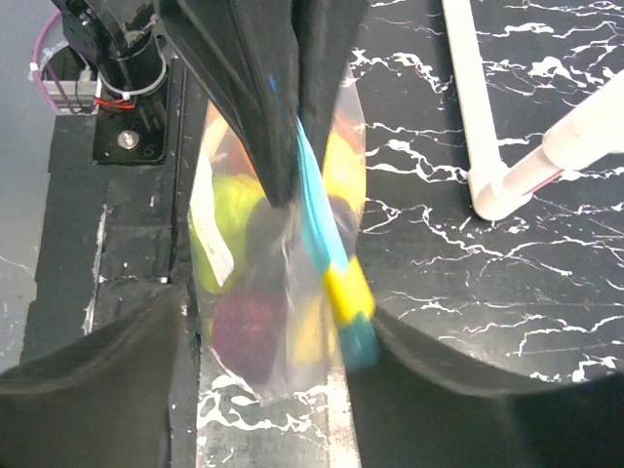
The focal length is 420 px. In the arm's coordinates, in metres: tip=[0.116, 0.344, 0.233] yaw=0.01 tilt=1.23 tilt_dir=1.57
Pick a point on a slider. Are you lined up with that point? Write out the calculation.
Slider: pixel (349, 291)
Going straight down, the gripper lands at: (257, 351)
Gap right in the image ≈ 0.023 m
Gap up in the image ≈ -0.010 m (measured parallel to the ground, though from here the point appears above the landing spot)
Image right, in the arm's axes = (cos(yaw), sin(yaw)) = (cos(0.01), sin(0.01)) = (1.000, 0.010)
Image up, in the arm's axes = (-sin(yaw), cos(yaw)) = (-0.010, 1.000)
Move = gap right * image right + gap up * image up = 0.023 * (1.000, 0.010) + (-0.010) * (-0.010, 1.000) = (0.023, -0.010) m
New position = tip + move = (0.116, 0.344) + (0.023, -0.010) = (0.139, 0.334) m
Length of the move = sqrt(0.023^2 + (-0.010)^2) = 0.025 m
Lined up (within 0.02 m)? 0.025 >= 0.02, so no
